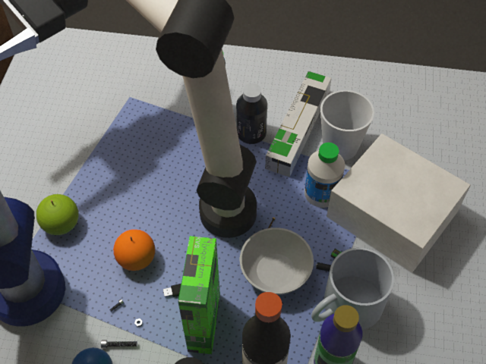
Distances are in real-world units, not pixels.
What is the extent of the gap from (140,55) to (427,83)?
541mm

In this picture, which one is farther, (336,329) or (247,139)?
(247,139)

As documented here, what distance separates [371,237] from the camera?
1056mm

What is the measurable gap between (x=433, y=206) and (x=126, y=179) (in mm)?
497

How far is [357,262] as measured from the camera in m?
1.003

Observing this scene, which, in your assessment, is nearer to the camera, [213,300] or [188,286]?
[188,286]

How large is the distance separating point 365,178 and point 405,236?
0.112m

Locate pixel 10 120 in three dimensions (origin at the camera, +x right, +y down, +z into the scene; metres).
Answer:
(-0.414, -0.109, 1.219)

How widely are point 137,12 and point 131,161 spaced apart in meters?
1.259

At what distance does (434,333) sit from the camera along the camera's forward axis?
3.263 ft

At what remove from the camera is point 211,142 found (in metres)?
0.913

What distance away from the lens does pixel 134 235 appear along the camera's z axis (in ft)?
3.348

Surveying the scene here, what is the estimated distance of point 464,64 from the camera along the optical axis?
2159mm

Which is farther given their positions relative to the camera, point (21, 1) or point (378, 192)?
point (378, 192)

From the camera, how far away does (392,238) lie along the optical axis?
40.06 inches

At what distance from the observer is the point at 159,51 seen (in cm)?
77.9

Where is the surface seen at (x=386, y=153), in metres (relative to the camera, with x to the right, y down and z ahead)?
(0.226, -0.045, 1.078)
